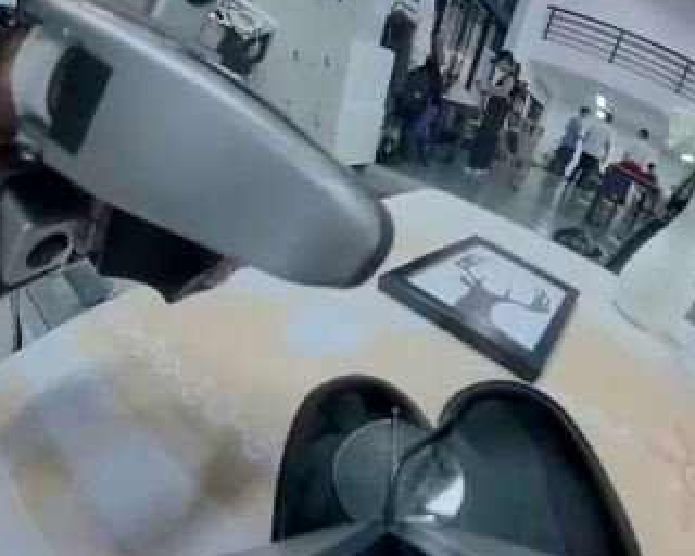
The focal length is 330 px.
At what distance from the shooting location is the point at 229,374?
179 millimetres

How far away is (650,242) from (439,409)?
369 mm

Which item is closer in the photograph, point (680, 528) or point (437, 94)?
point (680, 528)

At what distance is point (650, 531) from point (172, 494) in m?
0.265

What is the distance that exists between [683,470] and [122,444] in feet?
1.217

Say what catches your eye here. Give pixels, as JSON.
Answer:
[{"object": "glasses", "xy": [387, 472]}]

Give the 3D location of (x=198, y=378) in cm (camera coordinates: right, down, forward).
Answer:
(-8.6, 5.4, 17.4)

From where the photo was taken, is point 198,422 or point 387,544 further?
point 198,422

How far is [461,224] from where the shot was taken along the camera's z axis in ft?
1.482

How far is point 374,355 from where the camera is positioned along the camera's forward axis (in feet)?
0.679

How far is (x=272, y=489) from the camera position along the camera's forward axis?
0.124 m

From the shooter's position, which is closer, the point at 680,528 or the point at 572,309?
the point at 680,528

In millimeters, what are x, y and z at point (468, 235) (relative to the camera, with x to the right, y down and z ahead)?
(158, -61, 420)

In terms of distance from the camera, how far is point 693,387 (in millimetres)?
217

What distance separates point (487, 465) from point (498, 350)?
0.341ft

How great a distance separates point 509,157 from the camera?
132.75 inches

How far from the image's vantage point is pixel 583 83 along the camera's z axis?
3.266m

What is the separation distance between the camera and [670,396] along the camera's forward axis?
0.202 meters
